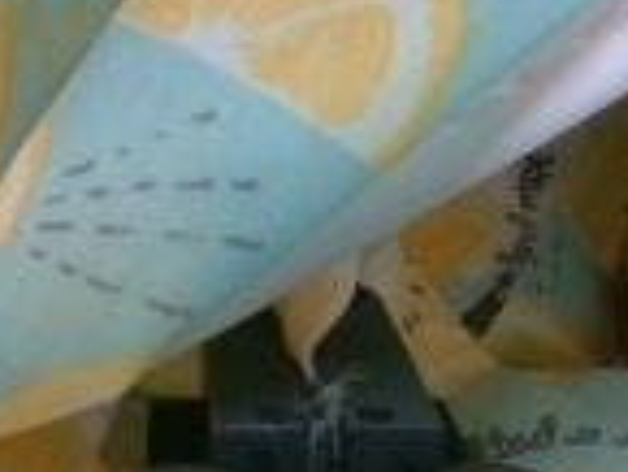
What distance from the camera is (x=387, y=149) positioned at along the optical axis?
0.068 m

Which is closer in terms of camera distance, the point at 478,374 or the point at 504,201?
the point at 478,374

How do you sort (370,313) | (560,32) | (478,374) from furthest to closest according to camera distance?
(478,374) → (370,313) → (560,32)

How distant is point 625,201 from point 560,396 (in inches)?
2.70

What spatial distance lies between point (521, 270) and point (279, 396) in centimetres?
8.0

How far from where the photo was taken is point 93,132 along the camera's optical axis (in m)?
0.074

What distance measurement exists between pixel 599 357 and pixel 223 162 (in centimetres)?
9.6

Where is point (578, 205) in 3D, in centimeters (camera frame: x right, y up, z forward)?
(4.2, 0.5, 15.9)

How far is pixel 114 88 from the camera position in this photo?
0.075m

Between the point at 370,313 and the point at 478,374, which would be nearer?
the point at 370,313

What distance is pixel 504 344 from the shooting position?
14.7 cm

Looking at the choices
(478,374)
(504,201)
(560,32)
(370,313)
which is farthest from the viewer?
(504,201)

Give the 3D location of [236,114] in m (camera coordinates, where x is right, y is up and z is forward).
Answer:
(-0.006, 0.009, 0.071)

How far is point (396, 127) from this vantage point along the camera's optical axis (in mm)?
68

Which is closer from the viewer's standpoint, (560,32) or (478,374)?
(560,32)

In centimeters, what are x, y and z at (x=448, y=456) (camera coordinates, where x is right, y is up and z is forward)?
(1.1, -1.9, 8.0)

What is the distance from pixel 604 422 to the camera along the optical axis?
0.094 m

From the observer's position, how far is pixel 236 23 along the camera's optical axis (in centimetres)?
7.2

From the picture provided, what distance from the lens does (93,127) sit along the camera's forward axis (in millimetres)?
74

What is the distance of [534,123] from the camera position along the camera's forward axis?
7.0cm

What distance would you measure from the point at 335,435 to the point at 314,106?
2.9 centimetres

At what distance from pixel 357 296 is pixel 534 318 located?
5.4 centimetres
